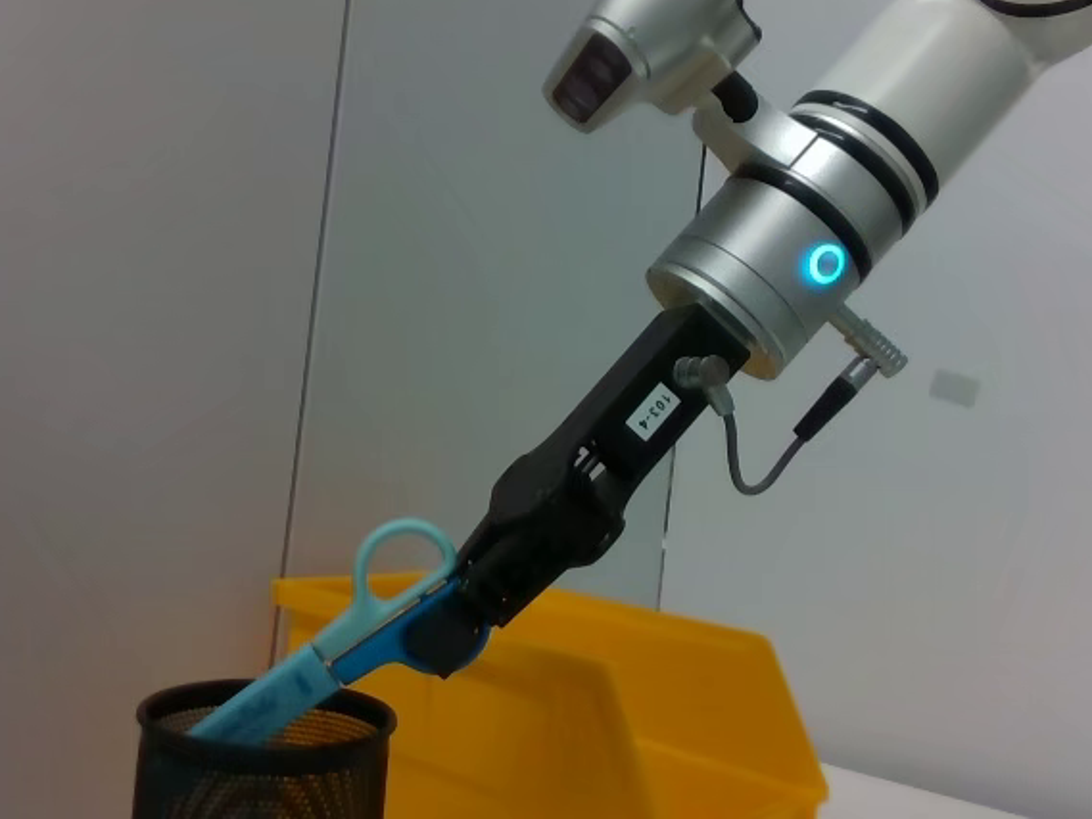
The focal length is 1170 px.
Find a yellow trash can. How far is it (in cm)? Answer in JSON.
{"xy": [599, 708], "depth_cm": 43.5}
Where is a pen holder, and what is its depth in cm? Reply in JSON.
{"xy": [321, 770], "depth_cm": 34.6}
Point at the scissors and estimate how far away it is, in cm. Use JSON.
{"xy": [359, 641], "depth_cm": 38.0}
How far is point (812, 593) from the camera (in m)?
0.842
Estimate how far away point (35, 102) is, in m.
0.460
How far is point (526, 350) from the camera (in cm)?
73.9
